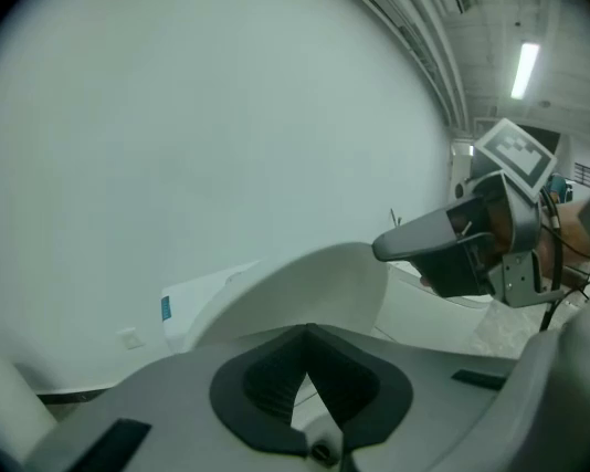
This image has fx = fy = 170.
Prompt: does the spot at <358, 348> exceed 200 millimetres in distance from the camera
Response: Nope

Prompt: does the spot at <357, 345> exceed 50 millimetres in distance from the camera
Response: Yep

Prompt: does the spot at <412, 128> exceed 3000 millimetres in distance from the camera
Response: Nope

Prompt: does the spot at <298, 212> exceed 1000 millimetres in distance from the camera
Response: Nope

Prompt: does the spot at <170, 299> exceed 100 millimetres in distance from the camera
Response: Yep

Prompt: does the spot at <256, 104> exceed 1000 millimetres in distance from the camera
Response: Nope

